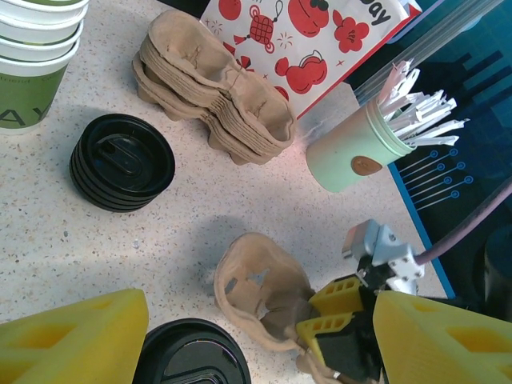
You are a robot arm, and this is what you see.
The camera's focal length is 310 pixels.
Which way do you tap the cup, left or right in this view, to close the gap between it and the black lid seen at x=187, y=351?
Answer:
Left.
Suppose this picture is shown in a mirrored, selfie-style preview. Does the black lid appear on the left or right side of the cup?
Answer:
Right.
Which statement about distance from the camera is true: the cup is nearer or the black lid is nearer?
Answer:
The black lid is nearer.
